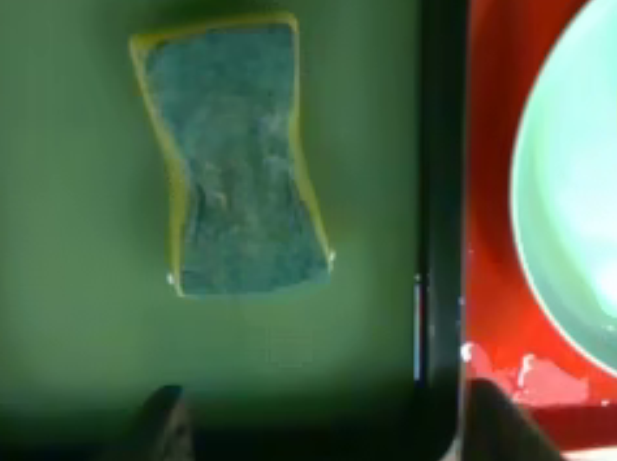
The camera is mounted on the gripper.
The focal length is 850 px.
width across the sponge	45 mm.
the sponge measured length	93 mm.
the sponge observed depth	278 mm.
